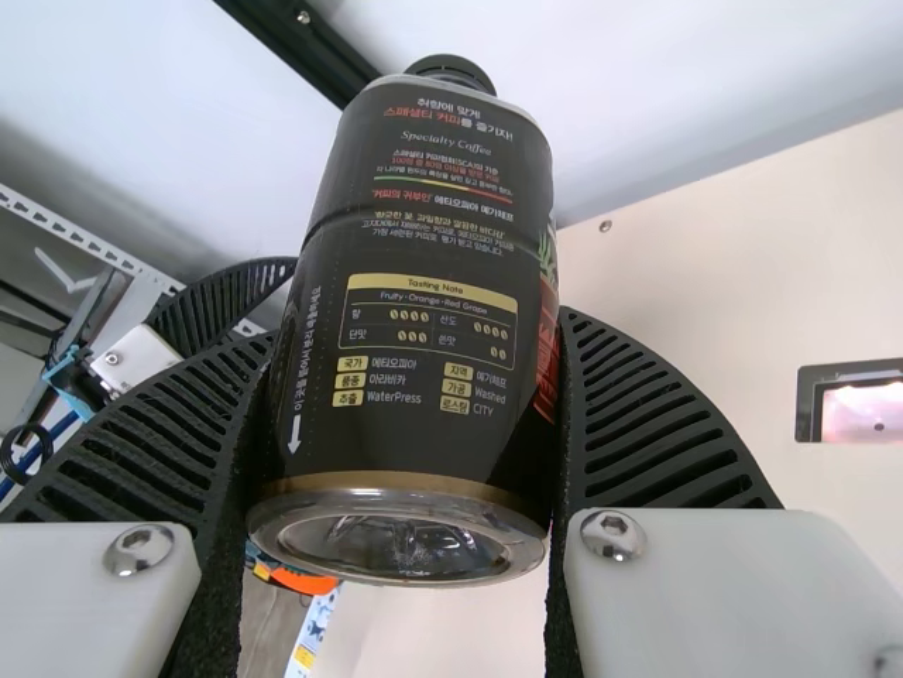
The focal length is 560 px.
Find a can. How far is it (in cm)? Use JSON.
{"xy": [412, 448], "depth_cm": 8.5}
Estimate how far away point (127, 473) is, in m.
0.08
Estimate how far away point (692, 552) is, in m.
0.06
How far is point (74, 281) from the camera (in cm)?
104.6
